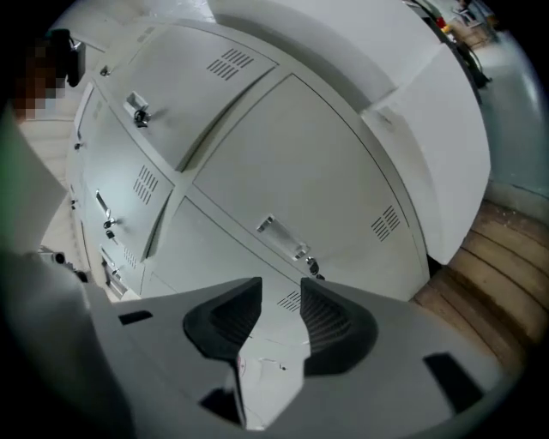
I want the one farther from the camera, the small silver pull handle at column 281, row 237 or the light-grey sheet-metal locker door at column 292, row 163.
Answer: the small silver pull handle
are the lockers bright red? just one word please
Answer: no
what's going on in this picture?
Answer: a fisheye view past a gripper with two black fingers shows a bank of pale metal lockers, with a wood-look surface off to the right.
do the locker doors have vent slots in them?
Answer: yes, there are small groups of slanted vent slots on the doors.
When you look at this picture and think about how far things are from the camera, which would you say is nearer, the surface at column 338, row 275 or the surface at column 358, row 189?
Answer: the surface at column 358, row 189
